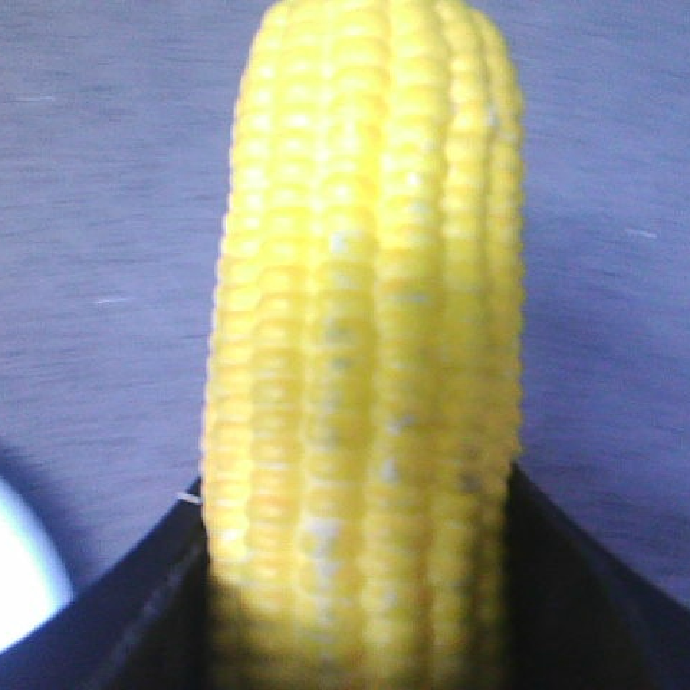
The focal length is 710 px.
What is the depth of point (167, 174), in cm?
28.2
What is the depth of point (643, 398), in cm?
25.5
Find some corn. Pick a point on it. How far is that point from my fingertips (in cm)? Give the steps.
Where the fingertips would meet: at (364, 522), depth: about 11.7 cm
Corn: at (361, 396), depth: about 8.4 cm
Ahead = object depth - fingertip depth = 8.4 - 11.7 = -3.3 cm
Right of the fingertips: about -0.1 cm
Down from the fingertips: about -2.4 cm
Total distance = sqrt(ahead^2 + right^2 + down^2) = sqrt((-3.3)^2 + (-0.1)^2 + (-2.4)^2) = 4.1 cm
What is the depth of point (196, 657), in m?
0.067
